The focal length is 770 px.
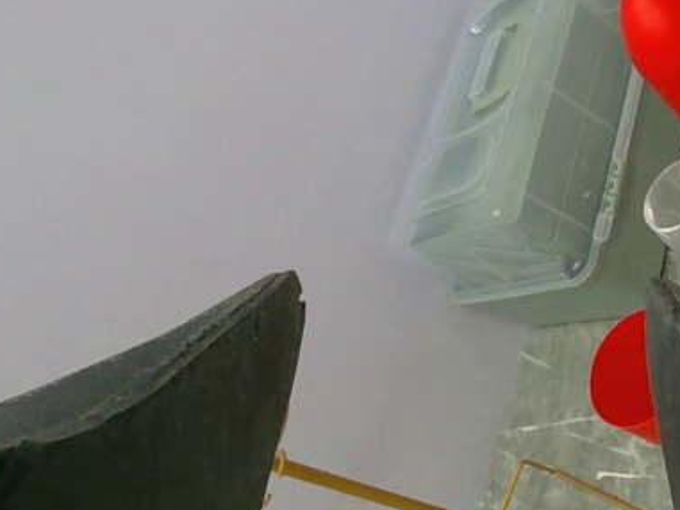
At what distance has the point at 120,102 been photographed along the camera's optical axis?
73.2 cm

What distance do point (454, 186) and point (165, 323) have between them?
28.6cm

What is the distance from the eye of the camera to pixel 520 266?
0.703 metres

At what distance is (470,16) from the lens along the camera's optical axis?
879 mm

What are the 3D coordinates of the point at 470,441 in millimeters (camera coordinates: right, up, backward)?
(141, -200, -832)

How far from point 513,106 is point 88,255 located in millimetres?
391

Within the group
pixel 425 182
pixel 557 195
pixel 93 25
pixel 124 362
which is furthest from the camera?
pixel 425 182

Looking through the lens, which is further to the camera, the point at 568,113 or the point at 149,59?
the point at 149,59

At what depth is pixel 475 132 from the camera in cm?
74.0

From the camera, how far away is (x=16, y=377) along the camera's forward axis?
675 mm

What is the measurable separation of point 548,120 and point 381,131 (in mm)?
218

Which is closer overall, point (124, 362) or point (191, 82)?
point (124, 362)

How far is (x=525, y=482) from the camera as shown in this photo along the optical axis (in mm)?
776

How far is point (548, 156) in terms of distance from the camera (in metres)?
0.665

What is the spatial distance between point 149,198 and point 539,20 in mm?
401

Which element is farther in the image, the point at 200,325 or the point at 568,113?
the point at 568,113

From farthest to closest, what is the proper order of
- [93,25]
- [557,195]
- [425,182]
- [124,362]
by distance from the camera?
[425,182], [93,25], [557,195], [124,362]

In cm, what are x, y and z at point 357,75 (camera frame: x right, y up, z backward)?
(2.1, 19.3, -83.3)

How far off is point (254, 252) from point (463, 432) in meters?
0.294

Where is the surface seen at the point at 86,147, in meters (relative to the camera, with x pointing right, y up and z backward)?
(-0.213, 0.095, -0.716)

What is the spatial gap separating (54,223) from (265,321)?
2.001 feet

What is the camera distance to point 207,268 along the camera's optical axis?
74.4cm

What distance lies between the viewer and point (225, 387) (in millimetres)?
115
